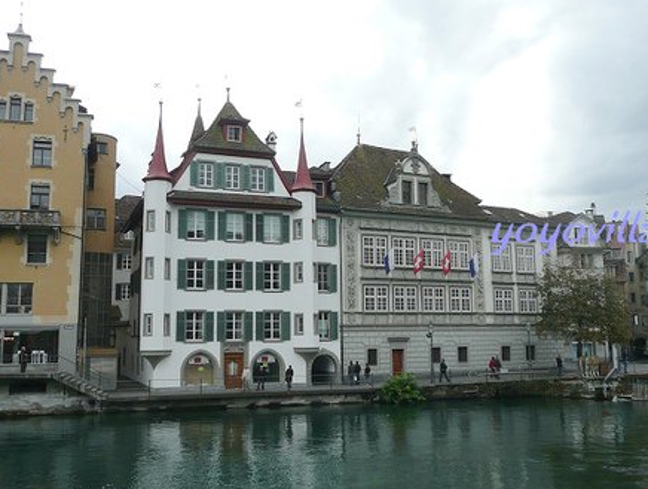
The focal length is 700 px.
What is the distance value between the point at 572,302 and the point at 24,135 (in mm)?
37526

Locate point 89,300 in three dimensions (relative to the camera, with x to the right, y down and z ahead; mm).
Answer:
(-16114, 3880, 48322)

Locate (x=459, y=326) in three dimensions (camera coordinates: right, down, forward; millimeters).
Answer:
(10013, 6009, 51261)

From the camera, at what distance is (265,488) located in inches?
809

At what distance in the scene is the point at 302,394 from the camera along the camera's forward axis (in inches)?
1623

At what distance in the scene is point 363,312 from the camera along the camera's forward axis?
157ft

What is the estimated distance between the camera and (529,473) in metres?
22.6

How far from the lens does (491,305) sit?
174 feet

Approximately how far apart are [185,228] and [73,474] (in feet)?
72.4

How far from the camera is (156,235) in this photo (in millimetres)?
41591

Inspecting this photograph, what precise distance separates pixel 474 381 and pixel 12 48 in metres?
35.6

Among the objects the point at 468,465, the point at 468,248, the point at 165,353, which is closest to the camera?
the point at 468,465

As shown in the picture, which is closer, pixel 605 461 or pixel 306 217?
pixel 605 461

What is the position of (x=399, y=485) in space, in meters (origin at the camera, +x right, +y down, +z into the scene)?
(2.24, 7.17, 20.91)

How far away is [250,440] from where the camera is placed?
96.0ft

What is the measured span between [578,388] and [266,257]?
22045 millimetres

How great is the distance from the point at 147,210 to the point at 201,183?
3762 mm

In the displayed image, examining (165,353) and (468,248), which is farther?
(468,248)

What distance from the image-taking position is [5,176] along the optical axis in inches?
1625

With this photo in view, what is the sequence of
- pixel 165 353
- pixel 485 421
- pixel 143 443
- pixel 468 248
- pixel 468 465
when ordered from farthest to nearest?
pixel 468 248, pixel 165 353, pixel 485 421, pixel 143 443, pixel 468 465

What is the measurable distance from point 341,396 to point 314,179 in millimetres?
15684

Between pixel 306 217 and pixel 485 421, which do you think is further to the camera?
pixel 306 217

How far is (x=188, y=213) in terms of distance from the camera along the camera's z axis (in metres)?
43.0
